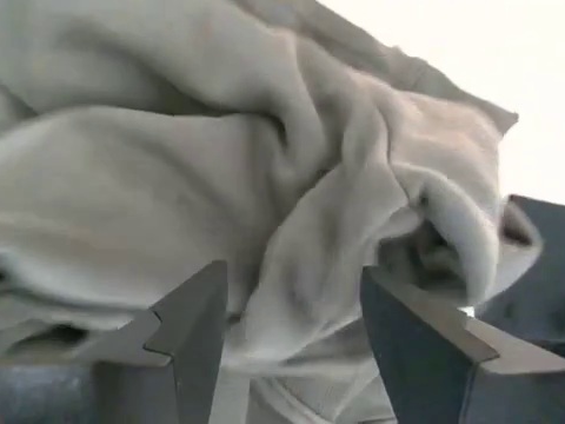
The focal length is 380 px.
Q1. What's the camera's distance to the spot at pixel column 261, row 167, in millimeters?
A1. 145 mm

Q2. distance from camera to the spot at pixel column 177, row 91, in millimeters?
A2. 154 mm

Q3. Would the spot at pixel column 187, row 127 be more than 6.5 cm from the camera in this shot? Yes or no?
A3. Yes

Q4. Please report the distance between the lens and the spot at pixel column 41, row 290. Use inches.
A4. 5.1 in

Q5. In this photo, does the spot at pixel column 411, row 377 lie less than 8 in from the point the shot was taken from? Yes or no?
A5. Yes

